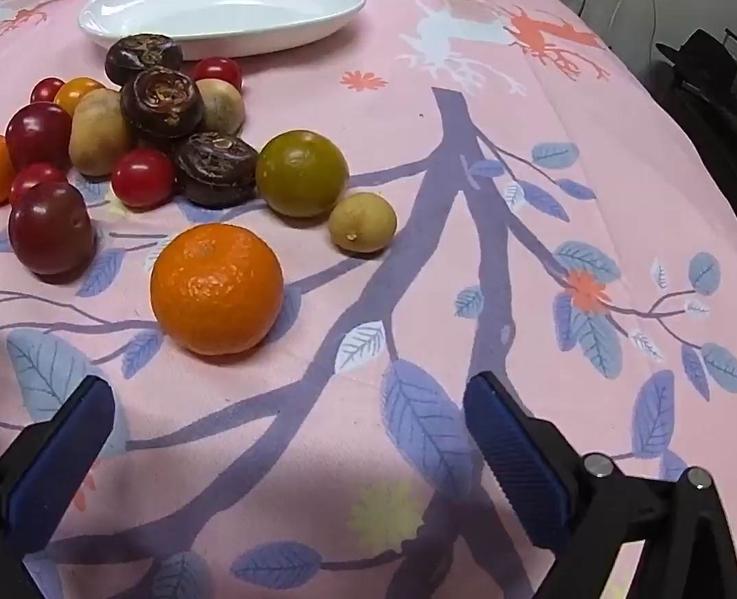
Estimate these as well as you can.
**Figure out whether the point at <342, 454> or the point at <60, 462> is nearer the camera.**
point at <60, 462>

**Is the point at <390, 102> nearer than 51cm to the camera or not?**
Yes.

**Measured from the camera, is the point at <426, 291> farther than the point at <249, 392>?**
Yes.

